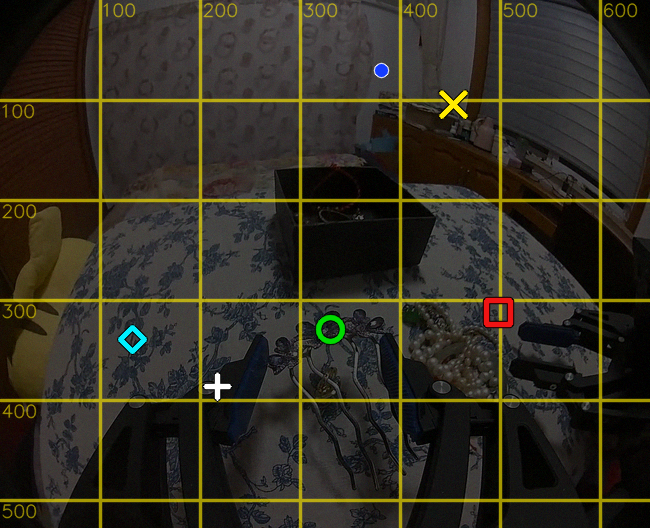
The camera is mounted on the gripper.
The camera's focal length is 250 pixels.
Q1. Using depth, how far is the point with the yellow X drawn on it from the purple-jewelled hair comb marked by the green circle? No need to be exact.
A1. 229 centimetres.

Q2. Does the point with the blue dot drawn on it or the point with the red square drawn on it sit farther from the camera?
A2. The point with the blue dot drawn on it.

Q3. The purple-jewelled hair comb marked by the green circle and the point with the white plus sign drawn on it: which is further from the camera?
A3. The purple-jewelled hair comb marked by the green circle.

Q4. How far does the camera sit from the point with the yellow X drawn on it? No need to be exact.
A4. 152 centimetres.

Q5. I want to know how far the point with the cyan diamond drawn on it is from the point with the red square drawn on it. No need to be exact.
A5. 33 centimetres.

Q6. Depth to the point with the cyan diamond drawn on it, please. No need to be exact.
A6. 15 centimetres.

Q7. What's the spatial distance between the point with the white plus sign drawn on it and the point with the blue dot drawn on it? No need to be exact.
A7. 252 centimetres.

